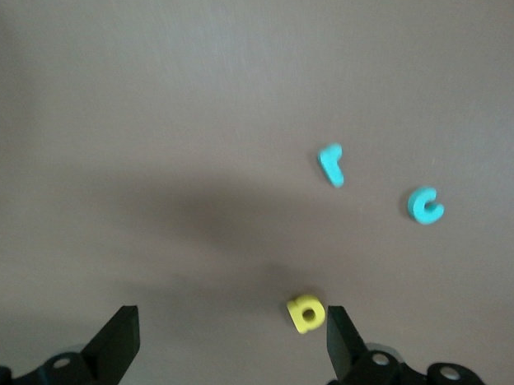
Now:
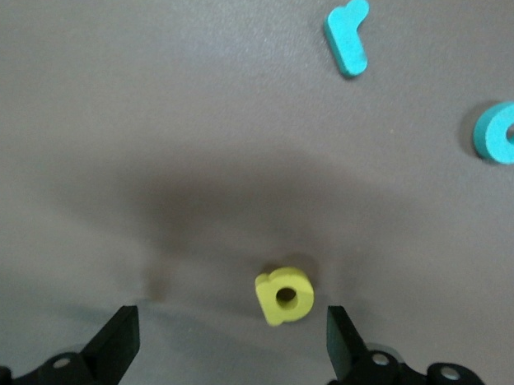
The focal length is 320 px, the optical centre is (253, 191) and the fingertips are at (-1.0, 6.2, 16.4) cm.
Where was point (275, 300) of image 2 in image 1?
[302, 317]
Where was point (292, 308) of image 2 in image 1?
[313, 321]
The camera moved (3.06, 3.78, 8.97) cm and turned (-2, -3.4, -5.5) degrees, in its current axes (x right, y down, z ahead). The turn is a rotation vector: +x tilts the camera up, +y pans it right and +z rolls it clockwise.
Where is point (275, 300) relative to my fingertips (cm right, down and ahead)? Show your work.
Same point in image 1: (302, 317)
Lens distortion: small
Without the rotation = (302, 317) rotated by (2, 3.4, 5.5) degrees = (309, 310)
Disparity in x = 309 - 275 = 34 px
Pixels from centre = 309 - 253 = 56 px
Depth = (focal length × move right - pixels from centre × move ahead) / disparity = (320 × 3.06 - 56 × 8.97) / 34 = (979.2 - 502.32) / 34 = 476.88 / 34 = 14.0 cm
Right of the camera = (x - centre x) × depth / focal length = (275 - 253) × 14.0 / 320 = 1.0 cm
Down from the camera = (y - centre y) × depth / focal length = (300 - 191) × 14.0 / 320 = 4.8 cm
From the fingertips = (right, down, depth) - fingertips = (1.0, 4.8, 14.0) - (-1.0, 6.2, 16.4) = (2.0, -1.4, -2.4) cm
If I closed now, would that point be between the fingertips? maybe
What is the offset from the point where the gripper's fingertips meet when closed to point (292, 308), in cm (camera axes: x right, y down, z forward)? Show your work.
Same point in image 1: (313, 321)
Lens distortion: small
Without the rotation = (313, 321) rotated by (2, 3.4, 5.5) degrees = (320, 316)
Disparity in x = 320 - 292 = 28 px
Pixels from centre = 320 - 253 = 67 px
Depth = (focal length × move right - pixels from centre × move ahead) / disparity = (320 × 3.06 - 67 × 8.97) / 28 = (979.2 - 600.99) / 28 = 378.21 / 28 = 13.5 cm
Right of the camera = (x - centre x) × depth / focal length = (292 - 253) × 13.5 / 320 = 1.6 cm
Down from the camera = (y - centre y) × depth / focal length = (308 - 191) × 13.5 / 320 = 4.9 cm
From the fingertips = (right, down, depth) - fingertips = (1.6, 4.9, 13.5) - (-1.0, 6.2, 16.4) = (2.6, -1.3, -2.9) cm
If I closed now, would that point be between the fingertips? maybe
